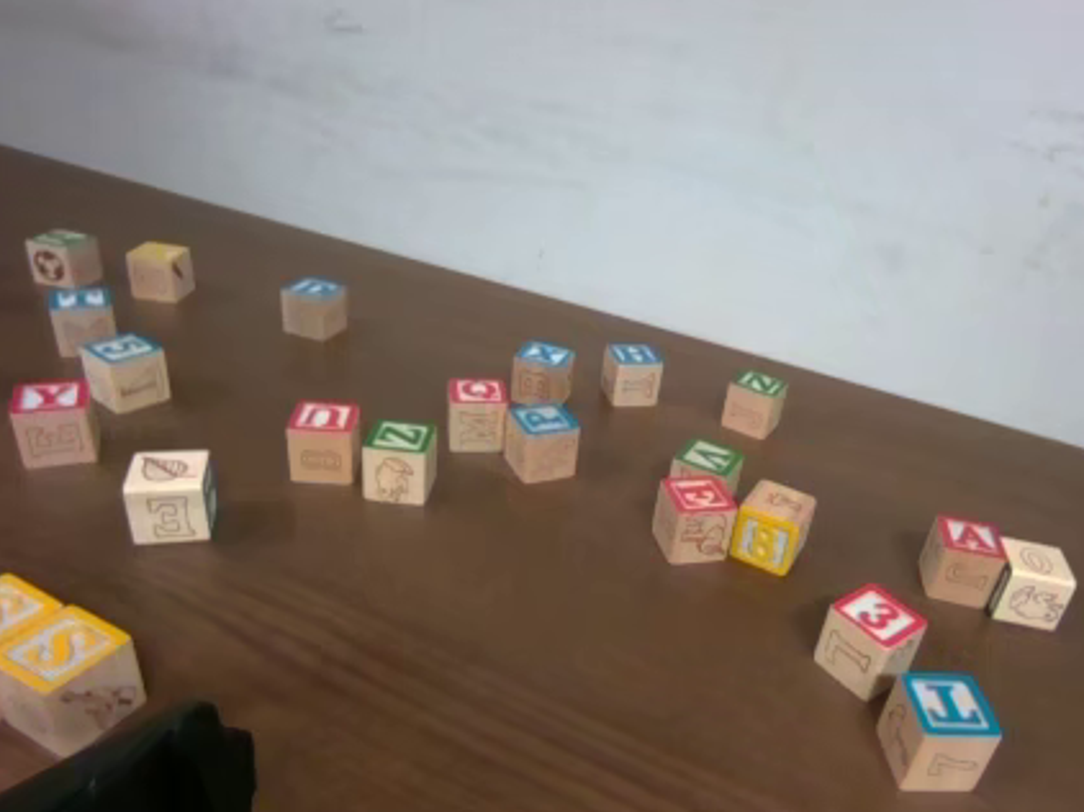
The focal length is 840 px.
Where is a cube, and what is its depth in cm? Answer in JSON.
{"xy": [938, 723], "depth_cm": 29.5}
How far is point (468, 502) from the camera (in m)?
0.422
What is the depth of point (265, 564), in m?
0.361
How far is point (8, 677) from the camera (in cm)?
25.8
